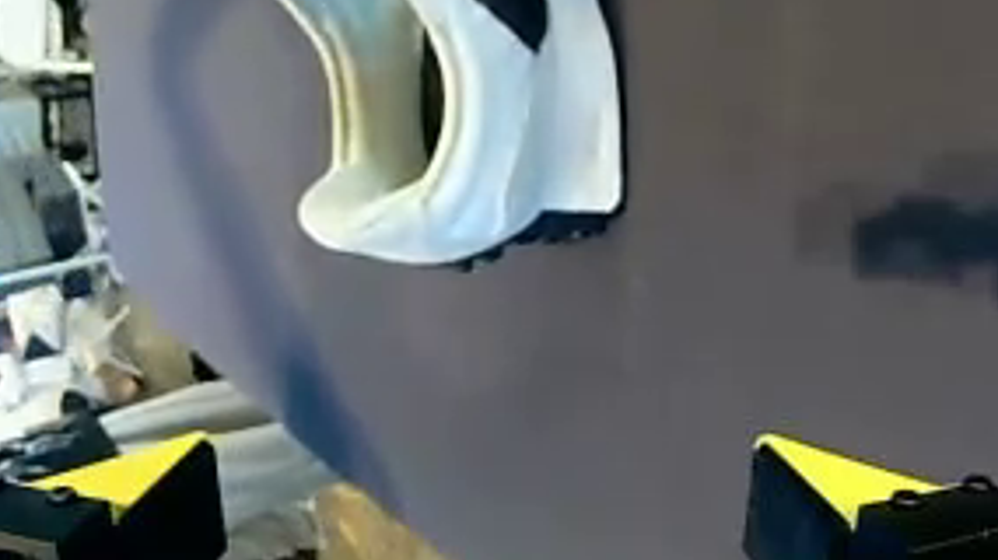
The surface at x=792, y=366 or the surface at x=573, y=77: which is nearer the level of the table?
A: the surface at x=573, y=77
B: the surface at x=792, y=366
B: the surface at x=792, y=366
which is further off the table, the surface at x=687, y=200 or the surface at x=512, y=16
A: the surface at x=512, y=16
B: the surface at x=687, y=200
A: the surface at x=512, y=16
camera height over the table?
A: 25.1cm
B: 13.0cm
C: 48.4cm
A: 25.1cm
